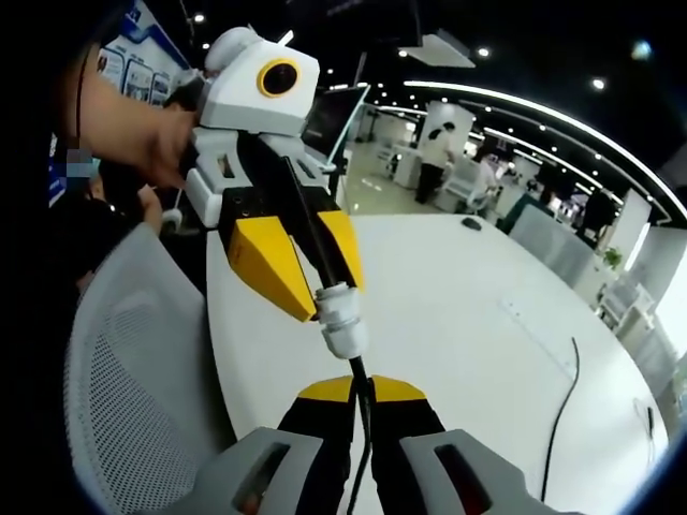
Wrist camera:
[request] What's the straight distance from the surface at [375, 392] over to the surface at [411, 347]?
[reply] 10.5 inches
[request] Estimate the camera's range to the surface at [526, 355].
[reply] 13.4 inches
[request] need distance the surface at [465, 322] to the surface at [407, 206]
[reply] 121.7 inches
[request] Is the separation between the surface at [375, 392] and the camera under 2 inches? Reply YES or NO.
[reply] NO
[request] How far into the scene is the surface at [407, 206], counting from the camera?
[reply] 128.3 inches
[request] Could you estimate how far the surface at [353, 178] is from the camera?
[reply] 152.8 inches
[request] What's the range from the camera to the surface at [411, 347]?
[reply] 13.0 inches
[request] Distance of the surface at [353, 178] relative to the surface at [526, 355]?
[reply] 156.5 inches
